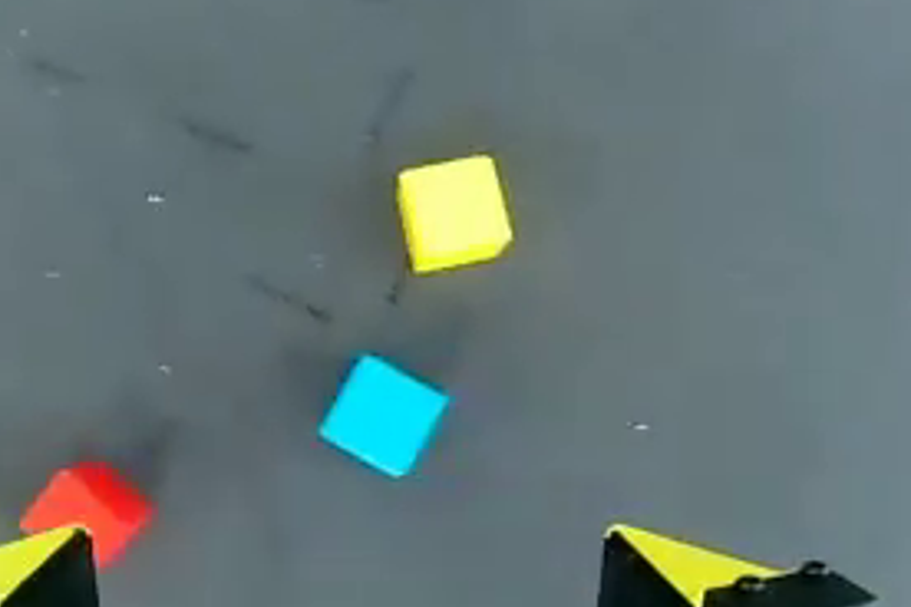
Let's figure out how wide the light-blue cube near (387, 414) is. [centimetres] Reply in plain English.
To grasp the light-blue cube near (387, 414), the gripper must open about 3.4 centimetres.
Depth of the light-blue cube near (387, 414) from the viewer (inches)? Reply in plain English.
The z-distance from the camera to the light-blue cube near (387, 414) is 8.7 inches.
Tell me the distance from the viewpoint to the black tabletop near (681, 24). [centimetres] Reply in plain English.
The camera sees the black tabletop near (681, 24) at a depth of 27.0 centimetres.
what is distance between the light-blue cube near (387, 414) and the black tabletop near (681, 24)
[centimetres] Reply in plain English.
The estimated distance from the black tabletop near (681, 24) to the light-blue cube near (387, 414) is 21.1 centimetres.
